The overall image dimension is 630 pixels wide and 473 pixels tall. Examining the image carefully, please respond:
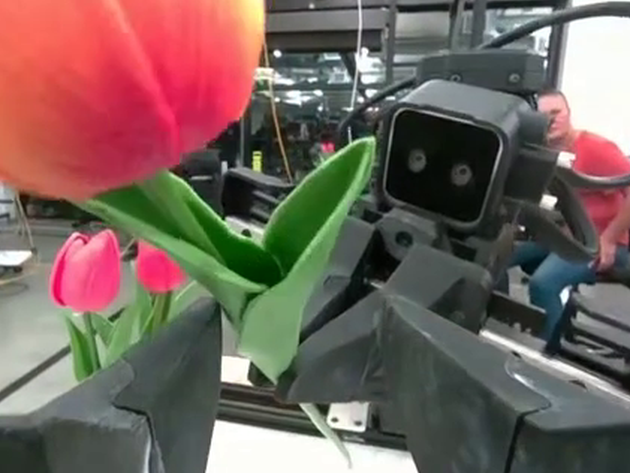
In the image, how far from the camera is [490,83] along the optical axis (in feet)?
0.794

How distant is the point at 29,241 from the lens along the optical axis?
4.351 metres

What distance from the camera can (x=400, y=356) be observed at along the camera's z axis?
0.315ft

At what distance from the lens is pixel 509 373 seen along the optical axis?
0.236 ft

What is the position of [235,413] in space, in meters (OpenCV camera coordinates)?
(-0.110, 0.244, 0.657)

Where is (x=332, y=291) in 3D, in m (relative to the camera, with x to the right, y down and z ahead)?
(0.006, 0.019, 0.173)

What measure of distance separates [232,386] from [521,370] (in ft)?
2.273

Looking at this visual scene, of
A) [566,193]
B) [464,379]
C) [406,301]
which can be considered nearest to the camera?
[464,379]

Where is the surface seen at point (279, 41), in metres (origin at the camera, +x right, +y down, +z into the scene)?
(-0.347, -1.828, 4.511)

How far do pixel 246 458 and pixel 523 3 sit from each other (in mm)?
4473

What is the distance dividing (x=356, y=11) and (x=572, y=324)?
4773mm

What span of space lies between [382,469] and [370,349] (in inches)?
19.79

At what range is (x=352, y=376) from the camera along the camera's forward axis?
0.143 m

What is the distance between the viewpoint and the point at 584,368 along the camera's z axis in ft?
0.575

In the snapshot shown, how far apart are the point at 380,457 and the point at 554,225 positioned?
465 mm

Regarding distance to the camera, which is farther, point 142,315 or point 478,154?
point 142,315

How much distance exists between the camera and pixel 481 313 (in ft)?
0.548

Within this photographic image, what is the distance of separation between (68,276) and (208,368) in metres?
0.178

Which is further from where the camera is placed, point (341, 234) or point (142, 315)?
point (142, 315)

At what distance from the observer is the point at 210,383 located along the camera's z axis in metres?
0.089

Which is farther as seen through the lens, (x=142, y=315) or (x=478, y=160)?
(x=142, y=315)

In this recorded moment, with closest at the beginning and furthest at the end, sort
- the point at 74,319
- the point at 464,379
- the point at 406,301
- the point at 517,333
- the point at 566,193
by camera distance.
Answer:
the point at 464,379 < the point at 406,301 < the point at 517,333 < the point at 566,193 < the point at 74,319

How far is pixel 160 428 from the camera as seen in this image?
0.197ft
